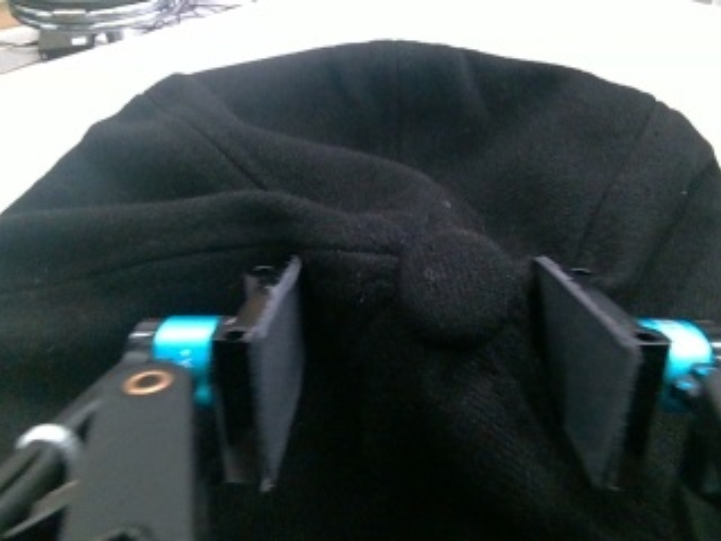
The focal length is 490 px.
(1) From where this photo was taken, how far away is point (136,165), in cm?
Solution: 13.1 centimeters
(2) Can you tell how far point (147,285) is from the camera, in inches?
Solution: 4.0 inches
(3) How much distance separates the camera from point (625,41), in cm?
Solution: 39.7 centimeters
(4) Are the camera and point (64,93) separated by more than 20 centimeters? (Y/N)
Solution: Y
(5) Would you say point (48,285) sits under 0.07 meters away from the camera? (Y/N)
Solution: N
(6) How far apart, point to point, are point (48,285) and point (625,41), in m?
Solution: 0.452 meters
